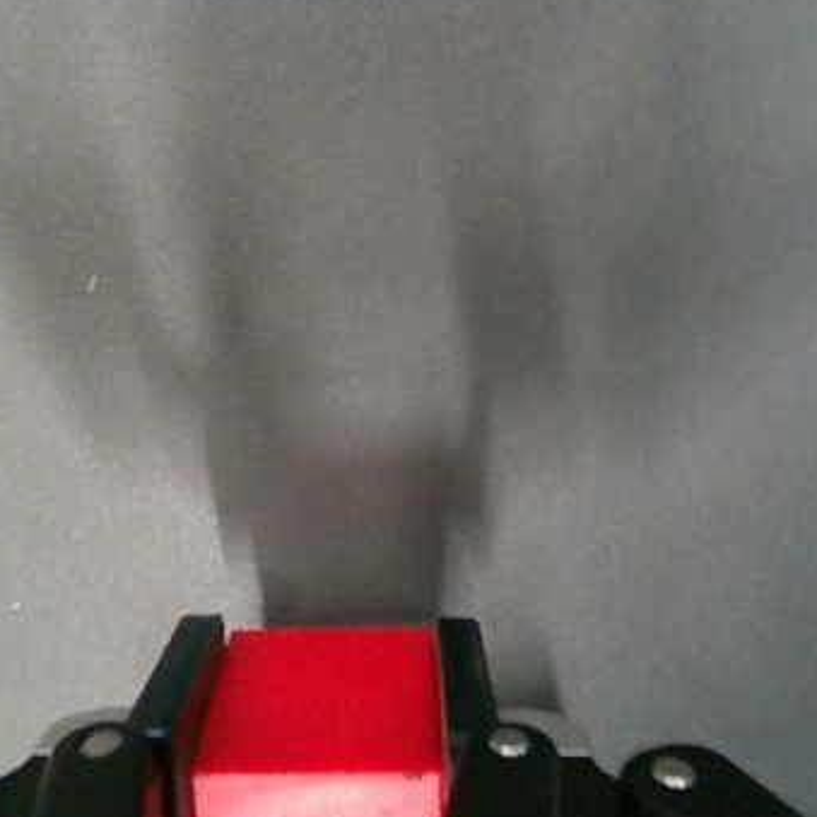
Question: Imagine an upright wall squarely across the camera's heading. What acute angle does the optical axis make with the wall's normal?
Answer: about 68 deg

